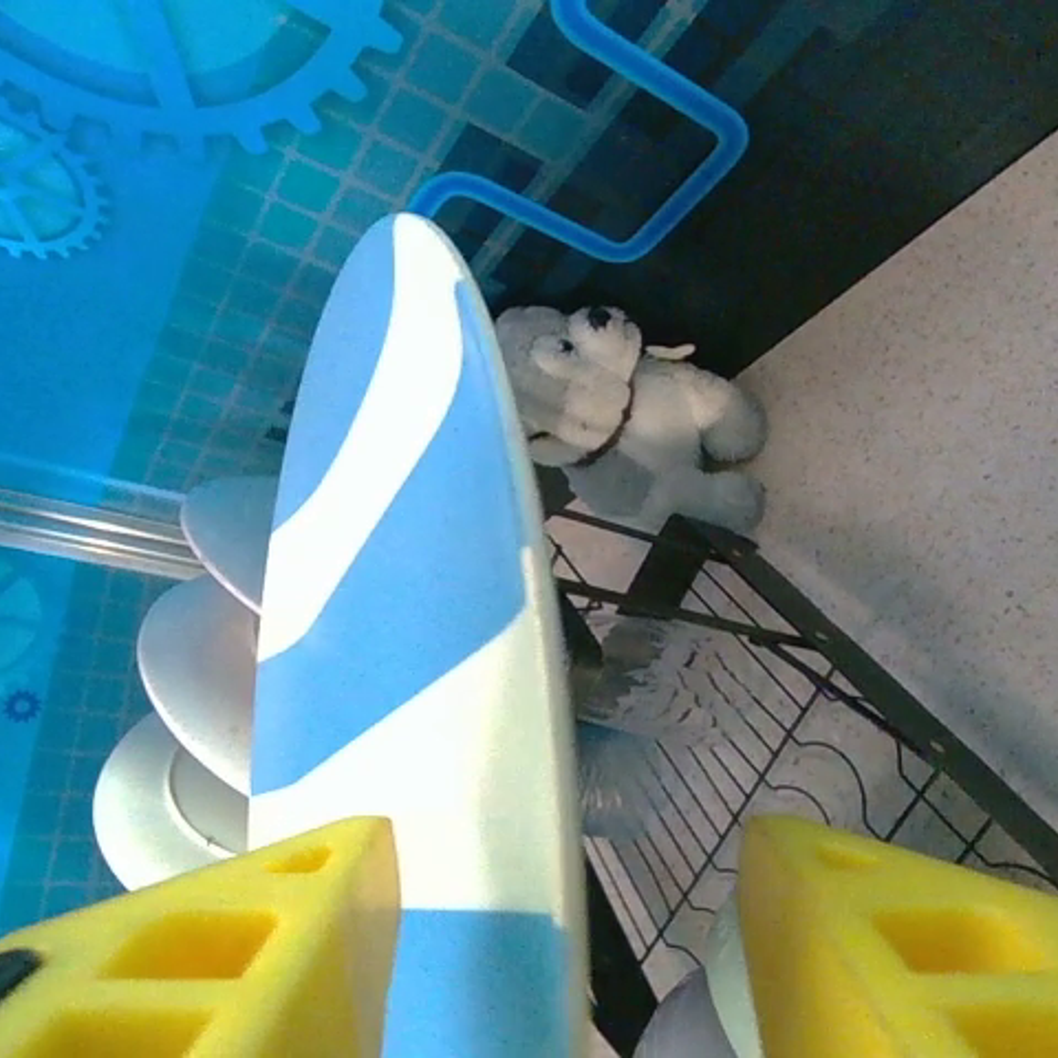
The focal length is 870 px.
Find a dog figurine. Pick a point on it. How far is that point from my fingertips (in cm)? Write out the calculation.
Where the fingertips would meet: at (567, 858), depth ≈ 9.3 cm
Dog figurine: at (642, 428), depth ≈ 60.4 cm
Forward = object depth − fingertip depth = 60.4 − 9.3 = 51.1 cm
Right of the fingertips ≈ 6.0 cm
Down from the fingertips ≈ -11.1 cm
Total distance = √(forward² + right² + down²) = √(51.1² + 6.0² + (-11.1)²) = 52.6 cm
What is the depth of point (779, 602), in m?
0.514
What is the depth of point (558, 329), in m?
0.577
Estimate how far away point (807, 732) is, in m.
0.525
